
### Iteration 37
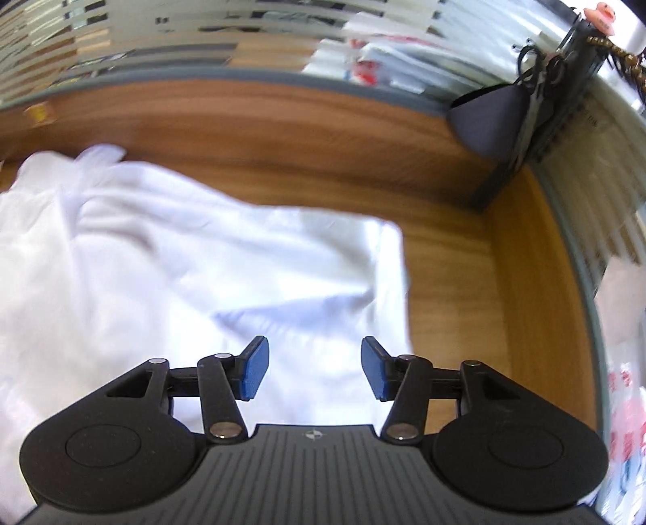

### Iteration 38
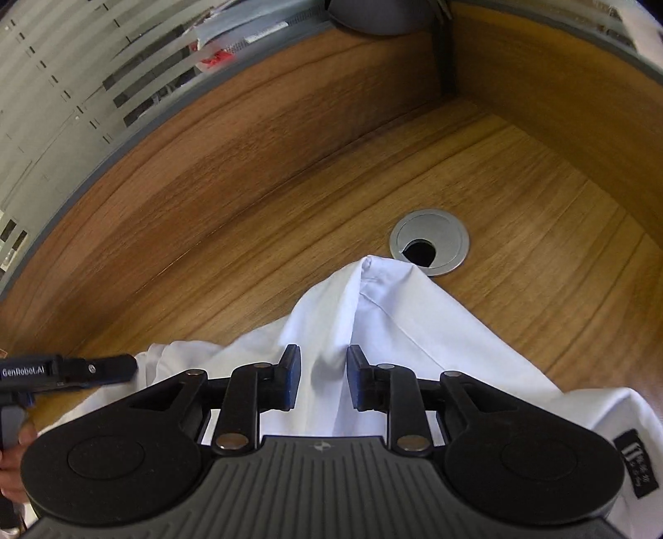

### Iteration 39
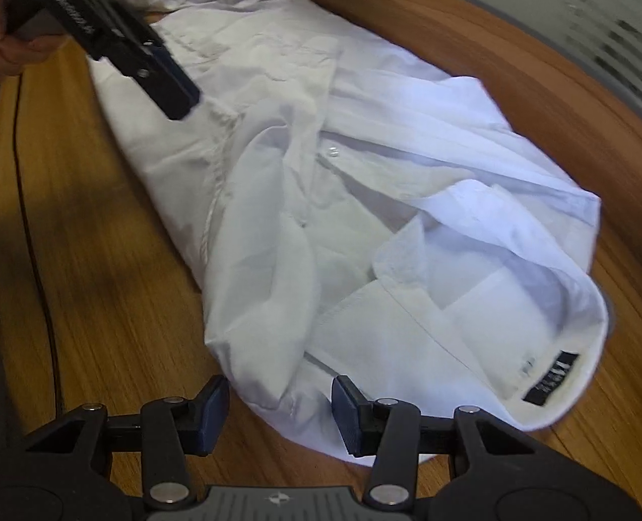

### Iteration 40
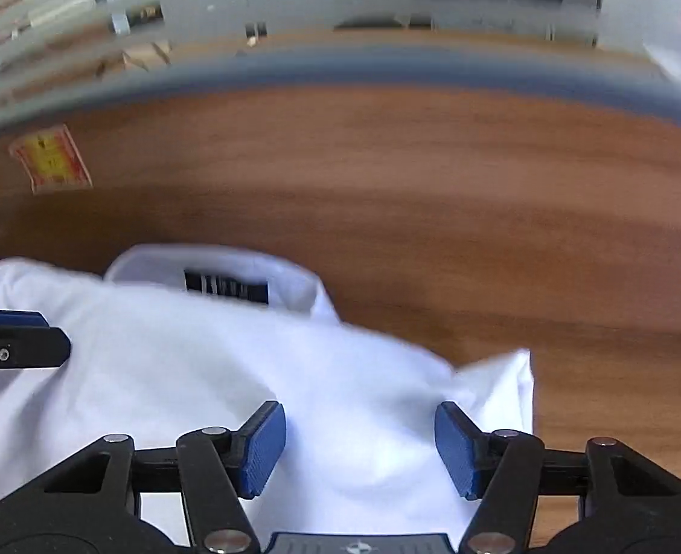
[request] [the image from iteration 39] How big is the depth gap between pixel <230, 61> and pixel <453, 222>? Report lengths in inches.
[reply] 4.0
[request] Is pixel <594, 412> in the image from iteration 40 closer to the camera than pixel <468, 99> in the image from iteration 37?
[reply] Yes
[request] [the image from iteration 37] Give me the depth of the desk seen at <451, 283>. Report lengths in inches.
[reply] 13.4
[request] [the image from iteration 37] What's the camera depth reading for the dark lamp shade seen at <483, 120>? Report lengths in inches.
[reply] 10.7
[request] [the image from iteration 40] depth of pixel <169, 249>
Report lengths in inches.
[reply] 10.3
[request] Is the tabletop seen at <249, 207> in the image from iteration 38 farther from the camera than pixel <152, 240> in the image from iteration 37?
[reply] Yes
